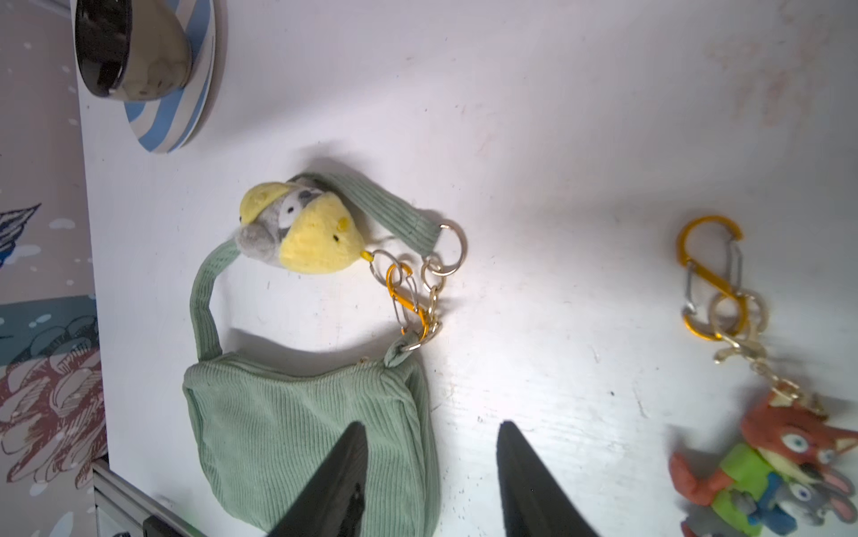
the depth move for the fox figurine keychain at (765,464) to reach the dark bowl at (130,50), relative to the camera, is farther
Measured against the dark bowl at (130,50), the orange S-shaped carabiner at (408,302) falls to the right in the image.
The side of the image the dark bowl at (130,50) must move toward to reach the fox figurine keychain at (765,464) is the right.
With respect to the grey-and-yellow plush charm at (302,233), the fox figurine keychain at (765,464) is positioned to the right in the frame.
The vertical direction in the picture that takes the orange S-shaped carabiner at (408,302) to the fox figurine keychain at (765,464) is down.
